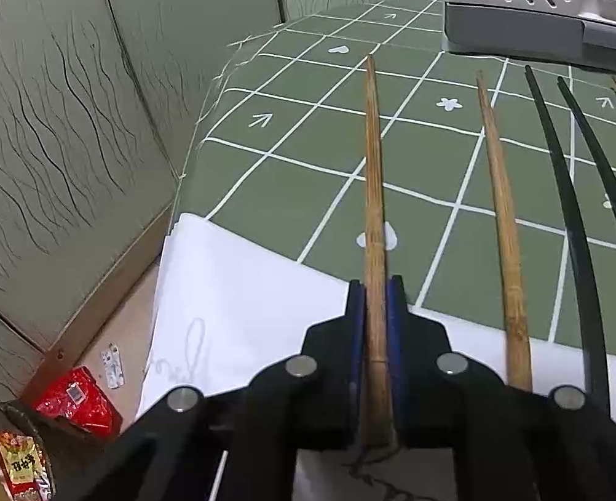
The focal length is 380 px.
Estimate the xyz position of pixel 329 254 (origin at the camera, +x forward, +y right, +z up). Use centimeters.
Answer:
(14.3, 0.8, -0.2)

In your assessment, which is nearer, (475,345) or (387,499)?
(387,499)

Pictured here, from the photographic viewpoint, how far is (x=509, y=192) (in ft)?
0.472

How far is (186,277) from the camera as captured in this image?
0.151 m

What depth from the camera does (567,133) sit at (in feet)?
0.523

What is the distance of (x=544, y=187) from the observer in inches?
5.57

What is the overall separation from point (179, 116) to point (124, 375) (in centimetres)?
51.6

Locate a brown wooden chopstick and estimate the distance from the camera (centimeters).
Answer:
(373,163), 16.9 centimeters

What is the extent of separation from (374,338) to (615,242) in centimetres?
10.6

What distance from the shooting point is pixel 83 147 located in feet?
1.779

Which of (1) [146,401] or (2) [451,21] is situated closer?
(1) [146,401]

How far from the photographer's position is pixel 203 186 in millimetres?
182

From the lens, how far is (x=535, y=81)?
0.636 feet

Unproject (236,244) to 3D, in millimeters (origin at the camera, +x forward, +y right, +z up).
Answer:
(155, -29, 2)

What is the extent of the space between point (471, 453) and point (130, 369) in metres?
0.723

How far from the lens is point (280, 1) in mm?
795

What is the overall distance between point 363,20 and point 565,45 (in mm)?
182

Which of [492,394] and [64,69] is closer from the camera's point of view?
[492,394]
